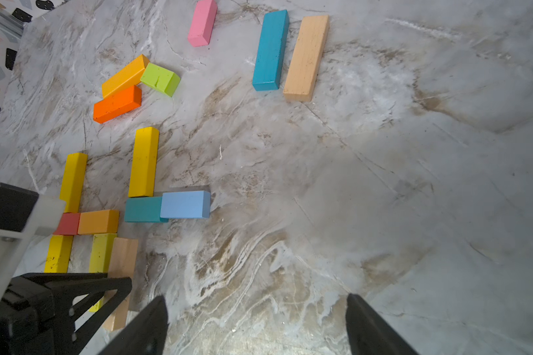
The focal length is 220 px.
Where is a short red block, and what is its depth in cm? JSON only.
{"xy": [68, 225], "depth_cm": 32.3}
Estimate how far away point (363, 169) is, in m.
0.21
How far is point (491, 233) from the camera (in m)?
0.17
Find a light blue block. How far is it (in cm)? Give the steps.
Location: (270, 58)
Edges: (264, 90), (276, 11)
Apparent span = √((276 − 264)² + (90 − 11)²) = 80 px
Physical span ≈ 9.4 cm
Distance = focal length × physical span / apparent span = 220 × 9.4 / 80 = 25.9 cm
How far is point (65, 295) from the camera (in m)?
0.18
